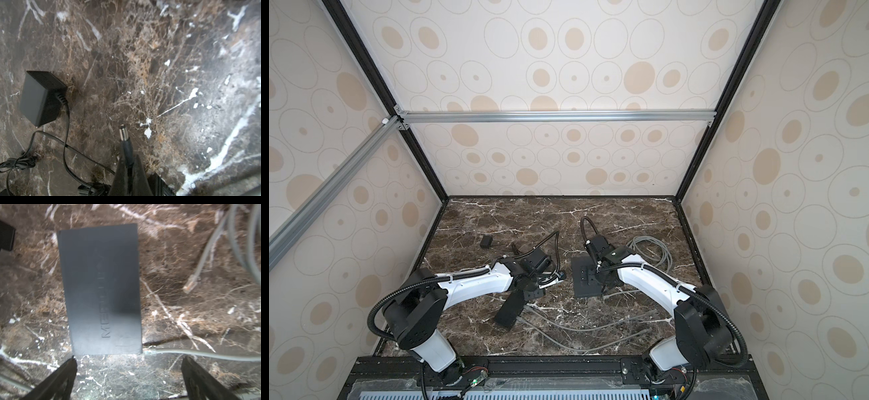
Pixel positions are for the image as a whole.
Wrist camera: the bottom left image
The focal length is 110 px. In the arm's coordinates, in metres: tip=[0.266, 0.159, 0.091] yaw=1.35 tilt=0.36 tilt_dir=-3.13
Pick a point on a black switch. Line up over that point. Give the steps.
Black switch: pixel (100, 288)
Spot straight below the gripper: (132, 335)
Error right in the picture ~ -0.042 m
Error up in the picture ~ 0.059 m
Picture right, in the arm's axes = (cos(yaw), sin(yaw)) = (cos(1.35), sin(1.35)) = (0.219, 0.976)
Picture up, in the arm's axes = (-sin(yaw), cos(yaw)) = (-0.976, 0.219)
Move = error right * picture right + error up * picture up = -0.042 * (0.219, 0.976) + 0.059 * (-0.976, 0.219) = (-0.067, -0.028) m
Goal = tip + move = (0.266, 0.159) + (-0.067, -0.028) = (0.199, 0.131) m
Distance to move = sqrt((-0.067)**2 + (-0.028)**2) = 0.073 m
Already lined up (within 0.02 m)? 0.073 >= 0.02, so no
